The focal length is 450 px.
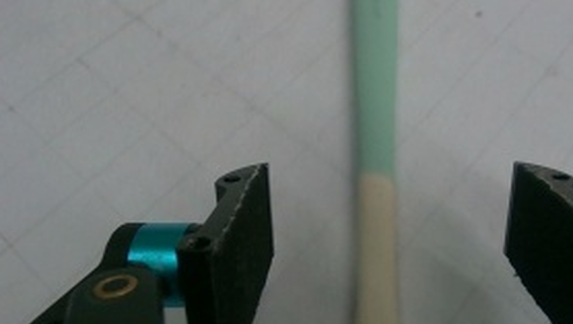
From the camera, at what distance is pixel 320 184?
123mm

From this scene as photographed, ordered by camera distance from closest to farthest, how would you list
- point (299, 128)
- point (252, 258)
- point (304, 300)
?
point (252, 258), point (304, 300), point (299, 128)

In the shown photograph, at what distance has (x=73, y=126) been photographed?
14.1 cm

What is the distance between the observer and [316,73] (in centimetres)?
14.2

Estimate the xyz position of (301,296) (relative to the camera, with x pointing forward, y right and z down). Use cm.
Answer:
(11.0, 0.4, 3.3)

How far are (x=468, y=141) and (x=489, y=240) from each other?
0.030 meters

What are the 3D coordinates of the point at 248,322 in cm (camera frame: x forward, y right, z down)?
(7.8, -0.6, 2.8)

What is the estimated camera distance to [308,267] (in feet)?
0.370

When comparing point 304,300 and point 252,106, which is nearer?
point 304,300

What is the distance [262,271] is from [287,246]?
0.089 ft

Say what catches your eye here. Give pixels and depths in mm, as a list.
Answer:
- spoon (376, 139): 127 mm

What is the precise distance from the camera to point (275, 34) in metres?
0.151

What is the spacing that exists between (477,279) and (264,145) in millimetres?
68

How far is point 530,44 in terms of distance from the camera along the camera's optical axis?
13.9cm

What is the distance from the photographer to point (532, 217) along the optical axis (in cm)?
8.0

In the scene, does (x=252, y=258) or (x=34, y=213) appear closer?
(x=252, y=258)

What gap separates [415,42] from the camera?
0.144 metres

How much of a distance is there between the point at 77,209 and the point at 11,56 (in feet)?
0.208
